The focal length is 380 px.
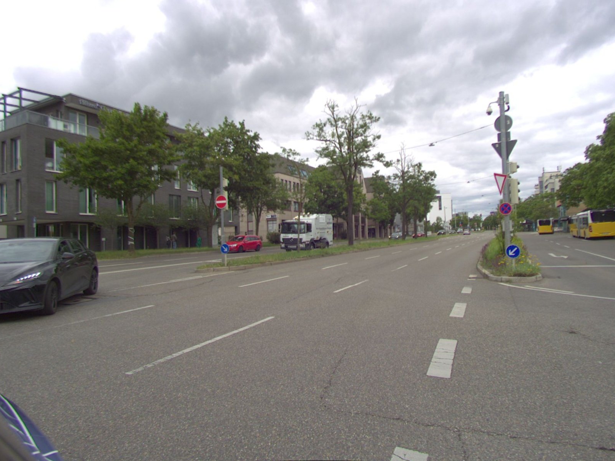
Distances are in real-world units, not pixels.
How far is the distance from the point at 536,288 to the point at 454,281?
2454 mm

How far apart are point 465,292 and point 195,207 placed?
39196 millimetres

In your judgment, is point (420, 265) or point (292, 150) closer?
point (420, 265)

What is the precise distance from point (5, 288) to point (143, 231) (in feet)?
136

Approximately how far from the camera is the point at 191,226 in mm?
41408

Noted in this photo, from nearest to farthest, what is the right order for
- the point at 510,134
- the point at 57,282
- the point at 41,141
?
the point at 57,282 → the point at 510,134 → the point at 41,141

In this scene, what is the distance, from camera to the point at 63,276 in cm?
858

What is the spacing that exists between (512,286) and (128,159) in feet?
78.5

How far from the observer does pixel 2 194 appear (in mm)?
34677

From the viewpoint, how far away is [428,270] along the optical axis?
15505mm

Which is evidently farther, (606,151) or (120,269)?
(606,151)

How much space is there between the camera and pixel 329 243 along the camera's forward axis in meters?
34.2

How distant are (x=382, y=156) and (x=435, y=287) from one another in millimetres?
19425

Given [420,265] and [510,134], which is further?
[420,265]

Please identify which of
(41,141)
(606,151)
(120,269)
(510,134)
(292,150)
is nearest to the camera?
(510,134)

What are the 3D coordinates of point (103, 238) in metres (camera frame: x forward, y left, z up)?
(34.00, 17.65, -0.65)

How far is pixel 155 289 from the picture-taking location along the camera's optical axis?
410 inches

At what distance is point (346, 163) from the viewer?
28301 millimetres

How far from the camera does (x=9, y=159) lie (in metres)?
33.4

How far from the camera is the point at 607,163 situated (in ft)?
131

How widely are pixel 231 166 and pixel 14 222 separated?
70.6 ft

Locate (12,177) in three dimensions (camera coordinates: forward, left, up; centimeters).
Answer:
(3301, 2452, 428)

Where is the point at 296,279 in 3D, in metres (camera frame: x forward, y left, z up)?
(12.60, 0.33, -1.57)
